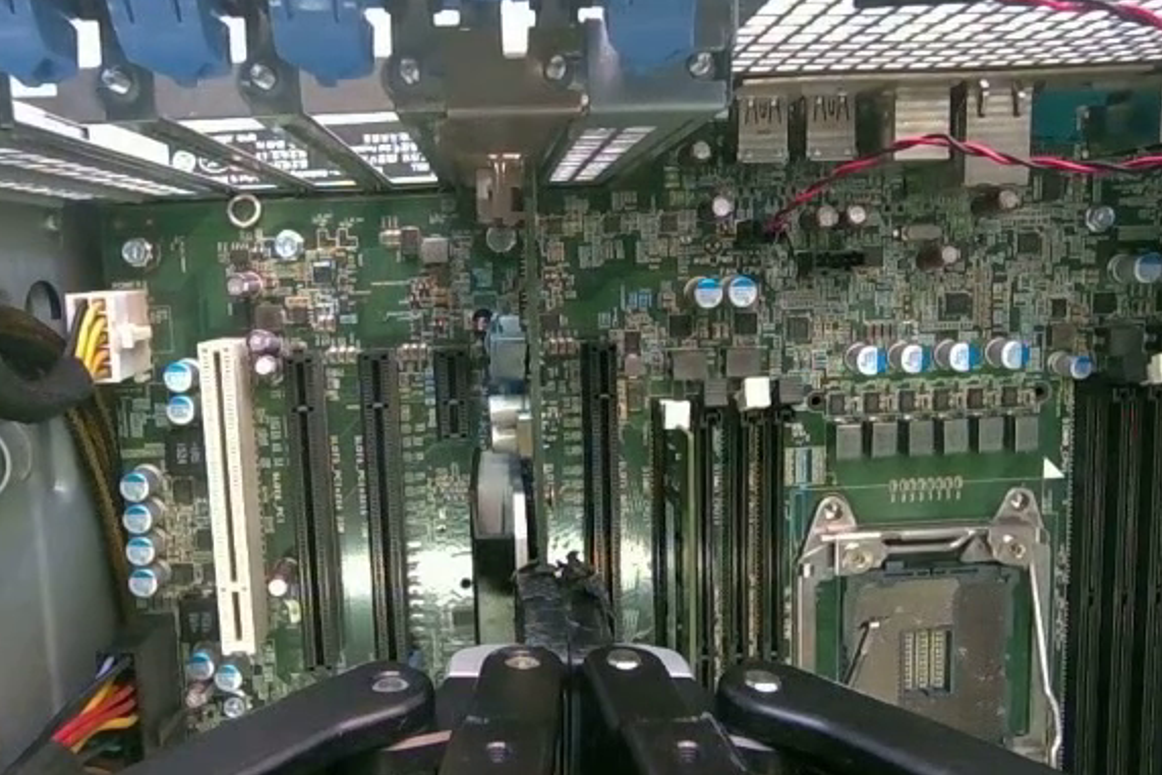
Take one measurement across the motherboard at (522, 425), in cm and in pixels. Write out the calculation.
Physical span: about 28.0 cm
Edge pixels: (118, 409), (1092, 449)
Span in pixels = sqrt((1092 - 118)^2 + (449 - 409)^2) = 975 px
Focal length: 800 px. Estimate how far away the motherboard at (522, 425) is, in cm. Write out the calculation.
Depth = focal length * physical span / span in pixels = 800 * 28.0 / 975 = 23.0 cm
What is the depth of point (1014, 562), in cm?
23.2
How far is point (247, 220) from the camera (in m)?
0.22
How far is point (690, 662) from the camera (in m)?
0.23
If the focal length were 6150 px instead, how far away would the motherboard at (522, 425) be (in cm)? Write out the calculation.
Depth = focal length * physical span / span in pixels = 6150 * 28.0 / 975 = 176.6 cm
